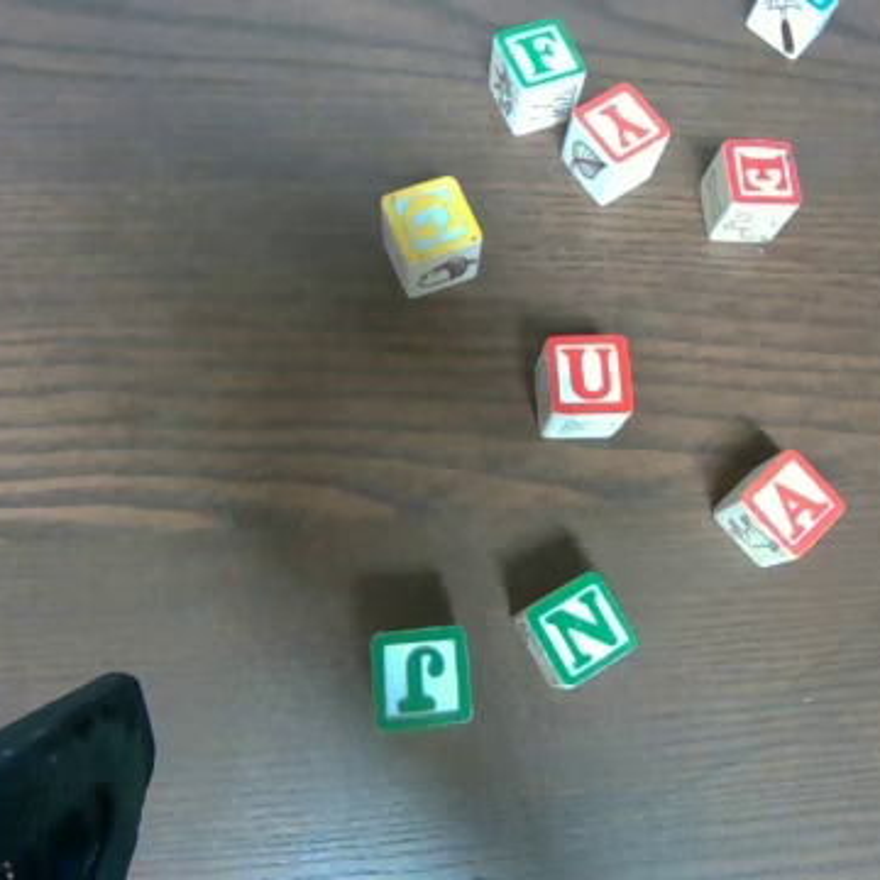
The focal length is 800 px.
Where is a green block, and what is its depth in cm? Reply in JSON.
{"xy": [419, 656], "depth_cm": 25.3}
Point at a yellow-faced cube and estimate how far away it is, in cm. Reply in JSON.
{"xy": [424, 211], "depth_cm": 29.7}
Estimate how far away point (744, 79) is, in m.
0.37
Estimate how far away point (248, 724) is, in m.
0.27
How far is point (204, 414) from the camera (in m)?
0.29
